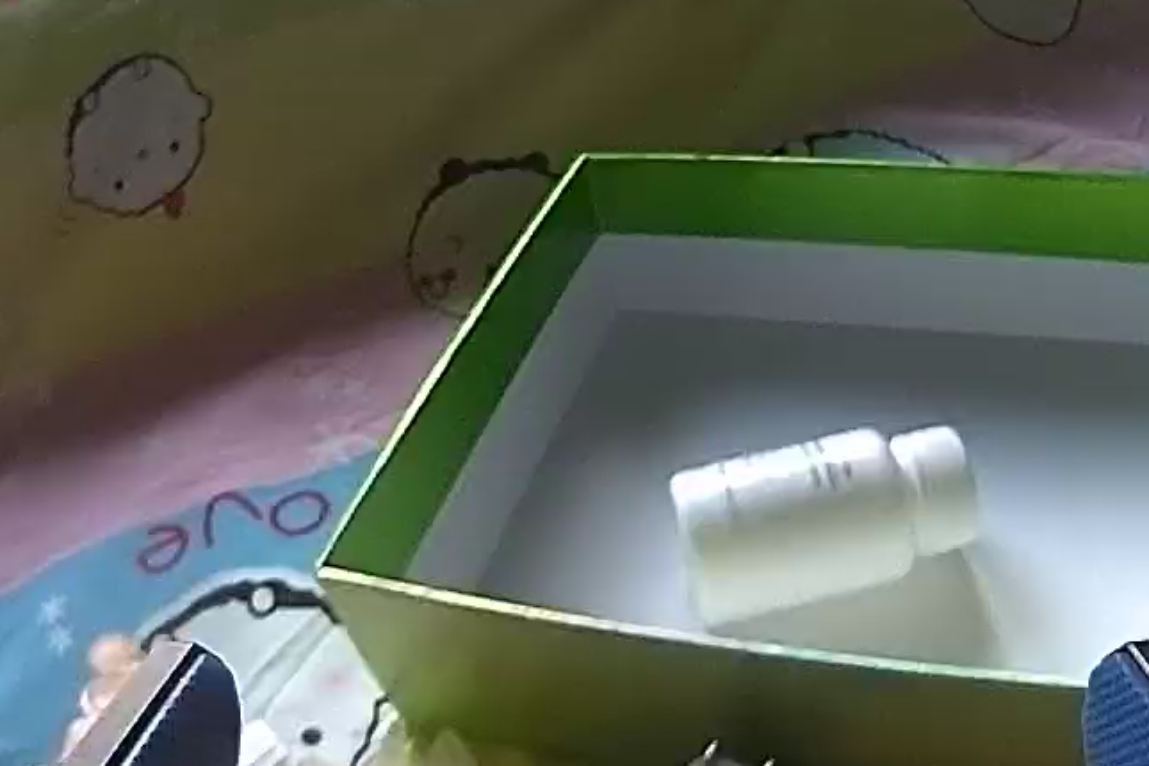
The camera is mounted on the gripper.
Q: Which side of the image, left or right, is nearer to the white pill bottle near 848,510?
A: Right
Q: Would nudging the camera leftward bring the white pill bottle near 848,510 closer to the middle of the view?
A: No
